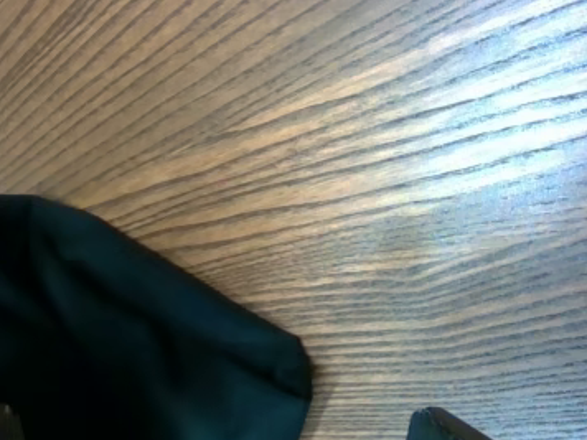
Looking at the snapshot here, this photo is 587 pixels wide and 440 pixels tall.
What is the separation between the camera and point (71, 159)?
10.78 inches

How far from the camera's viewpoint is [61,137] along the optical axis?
0.276 meters

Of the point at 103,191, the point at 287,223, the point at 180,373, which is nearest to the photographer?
the point at 287,223

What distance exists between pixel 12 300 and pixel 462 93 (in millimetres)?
225

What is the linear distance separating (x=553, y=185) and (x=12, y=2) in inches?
11.10

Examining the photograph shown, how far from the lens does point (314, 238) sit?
8.53 inches

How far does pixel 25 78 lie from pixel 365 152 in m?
0.201

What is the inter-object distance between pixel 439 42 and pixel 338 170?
0.055m

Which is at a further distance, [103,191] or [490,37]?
[103,191]

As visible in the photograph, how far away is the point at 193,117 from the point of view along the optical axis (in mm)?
236

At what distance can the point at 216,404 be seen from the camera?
0.775ft

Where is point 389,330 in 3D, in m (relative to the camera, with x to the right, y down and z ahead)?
(0.035, 0.042, 0.207)

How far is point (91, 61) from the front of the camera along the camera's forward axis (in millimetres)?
261

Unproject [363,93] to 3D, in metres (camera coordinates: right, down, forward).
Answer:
(0.025, -0.046, 0.202)

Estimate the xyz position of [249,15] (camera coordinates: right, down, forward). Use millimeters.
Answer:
(-18, -83, 219)

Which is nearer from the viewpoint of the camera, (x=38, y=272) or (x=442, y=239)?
(x=442, y=239)

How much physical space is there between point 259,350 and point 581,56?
15.3 centimetres

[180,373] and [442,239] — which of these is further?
[180,373]

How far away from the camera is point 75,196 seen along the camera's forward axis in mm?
275

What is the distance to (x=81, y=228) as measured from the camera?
0.267 metres

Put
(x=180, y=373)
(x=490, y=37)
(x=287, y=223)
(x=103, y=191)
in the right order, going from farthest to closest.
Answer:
(x=103, y=191)
(x=180, y=373)
(x=287, y=223)
(x=490, y=37)

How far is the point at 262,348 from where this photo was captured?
22.7cm

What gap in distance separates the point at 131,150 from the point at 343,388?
5.77 inches
